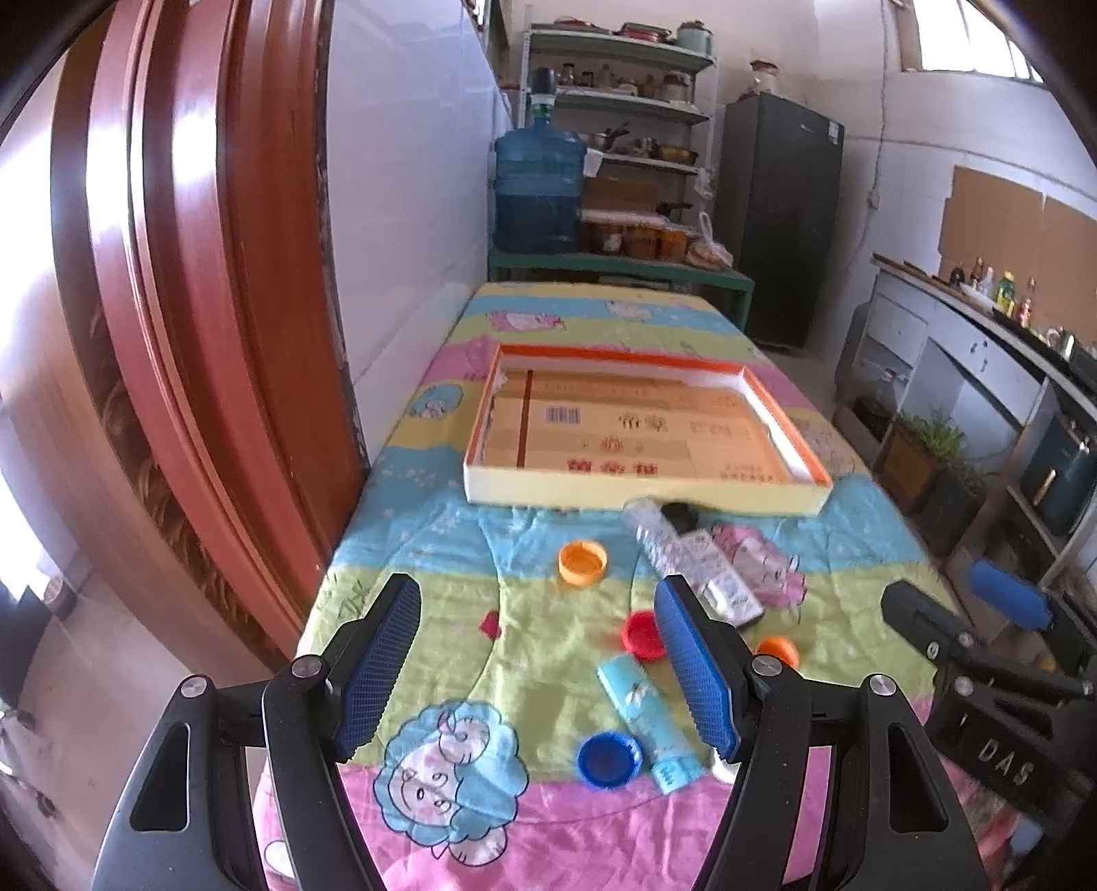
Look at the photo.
nearer the camera, the small orange cap at (584, 561) or the blue cap at (611, 759) - the blue cap
the small orange cap at (584, 561) to the blue cap at (611, 759) straight line - 13.0 cm
the small orange cap at (584, 561) width - 3.2 cm
